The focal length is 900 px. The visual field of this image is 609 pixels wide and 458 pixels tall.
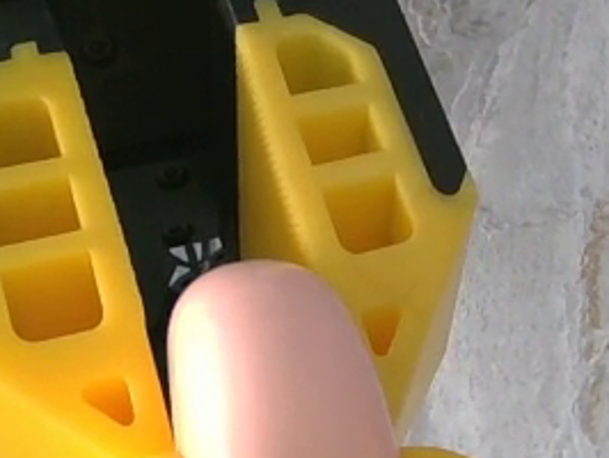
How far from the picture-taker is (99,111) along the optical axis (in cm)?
15.3

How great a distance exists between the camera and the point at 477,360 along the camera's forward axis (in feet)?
1.499

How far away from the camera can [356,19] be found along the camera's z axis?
0.427 ft

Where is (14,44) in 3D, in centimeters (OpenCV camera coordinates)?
(-4.0, -2.5, 12.1)

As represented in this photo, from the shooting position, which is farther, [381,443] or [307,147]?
[307,147]

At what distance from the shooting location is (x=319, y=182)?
117 millimetres

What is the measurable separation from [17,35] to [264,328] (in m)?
0.063

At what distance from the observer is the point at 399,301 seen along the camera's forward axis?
0.369 ft

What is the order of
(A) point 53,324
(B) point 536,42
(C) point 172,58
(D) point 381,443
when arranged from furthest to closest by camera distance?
(B) point 536,42
(C) point 172,58
(A) point 53,324
(D) point 381,443

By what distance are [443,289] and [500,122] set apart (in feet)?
1.443

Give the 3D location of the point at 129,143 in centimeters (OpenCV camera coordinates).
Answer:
(-3.1, -1.6, 15.9)

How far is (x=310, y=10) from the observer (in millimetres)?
130

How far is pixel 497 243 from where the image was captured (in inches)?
19.23

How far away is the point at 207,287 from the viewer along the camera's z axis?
0.308 feet

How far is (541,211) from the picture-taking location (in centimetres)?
47.9

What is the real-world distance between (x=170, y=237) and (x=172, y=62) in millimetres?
32

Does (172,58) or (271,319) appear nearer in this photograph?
(271,319)

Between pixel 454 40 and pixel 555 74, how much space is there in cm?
10.2

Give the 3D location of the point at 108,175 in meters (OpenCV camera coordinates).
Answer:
(-0.035, -0.010, 0.160)

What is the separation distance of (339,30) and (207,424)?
0.066 m

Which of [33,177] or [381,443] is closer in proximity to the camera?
[381,443]

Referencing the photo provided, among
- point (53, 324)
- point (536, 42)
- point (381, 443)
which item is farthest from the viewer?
point (536, 42)

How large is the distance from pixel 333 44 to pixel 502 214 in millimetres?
384
